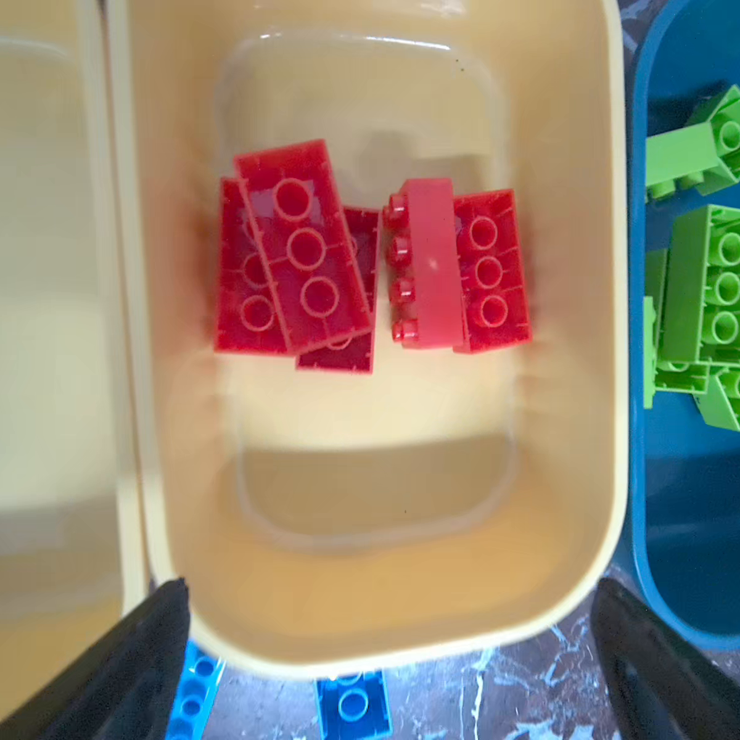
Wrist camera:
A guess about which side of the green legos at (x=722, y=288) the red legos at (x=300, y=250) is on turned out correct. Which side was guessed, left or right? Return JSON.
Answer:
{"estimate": "left"}
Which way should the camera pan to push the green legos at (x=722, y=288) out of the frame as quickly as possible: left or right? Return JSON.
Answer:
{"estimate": "left"}
